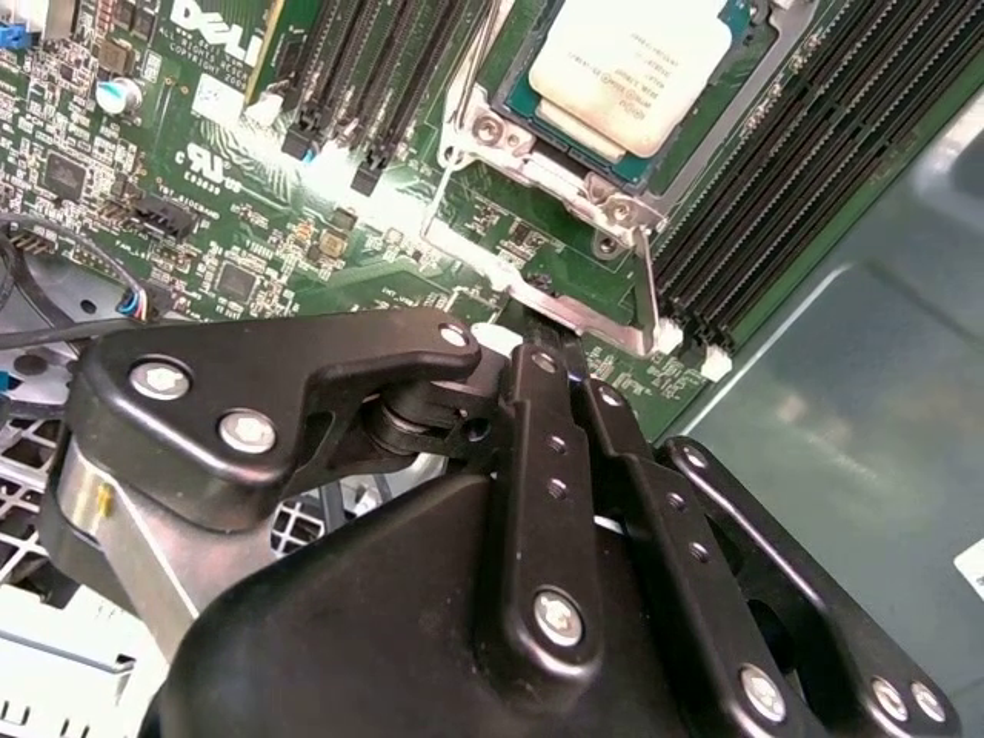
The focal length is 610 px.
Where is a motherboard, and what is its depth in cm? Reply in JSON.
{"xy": [634, 169], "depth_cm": 17.8}
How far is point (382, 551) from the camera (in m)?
0.07
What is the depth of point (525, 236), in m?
0.19
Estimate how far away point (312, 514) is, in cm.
24.4
